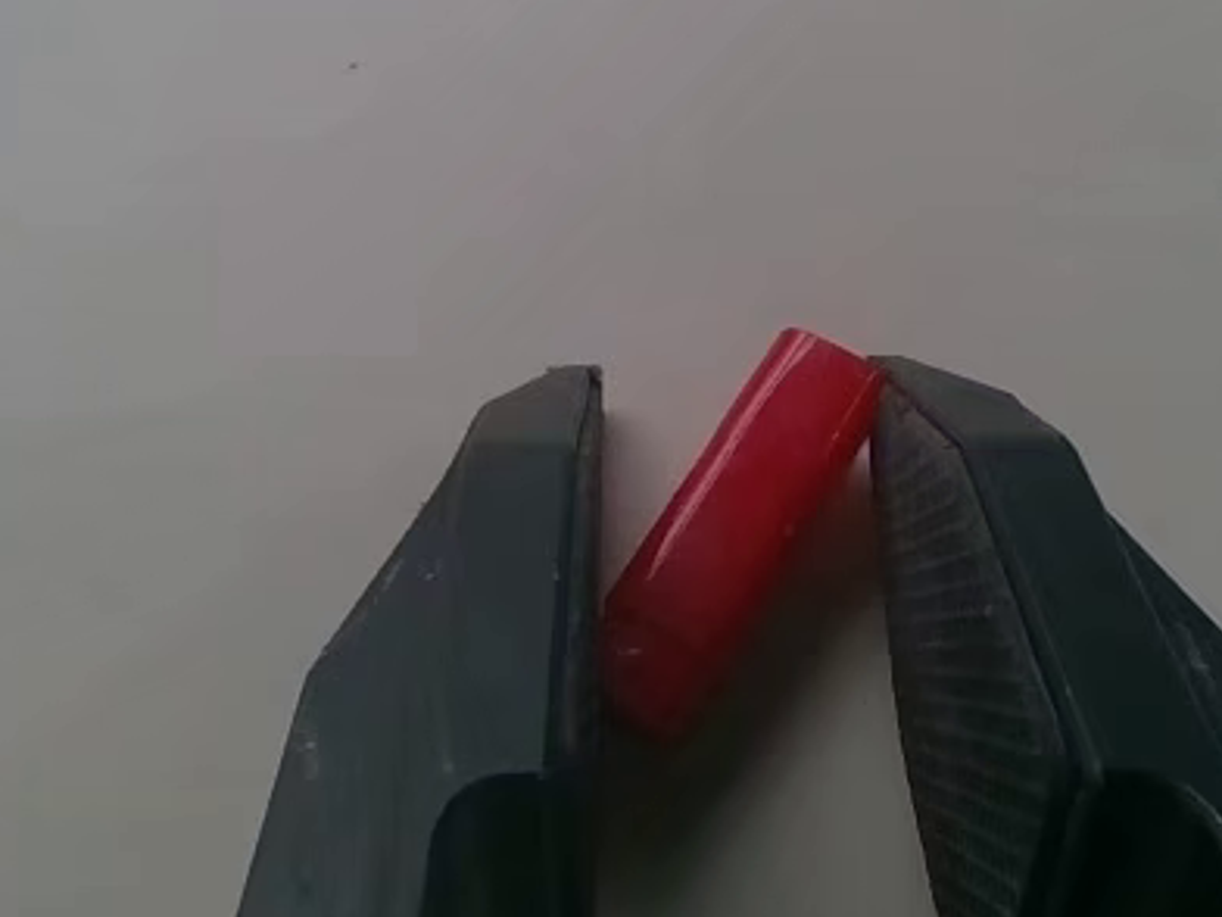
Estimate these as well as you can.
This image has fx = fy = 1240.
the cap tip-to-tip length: 3.2 centimeters
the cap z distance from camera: 8.9 centimeters
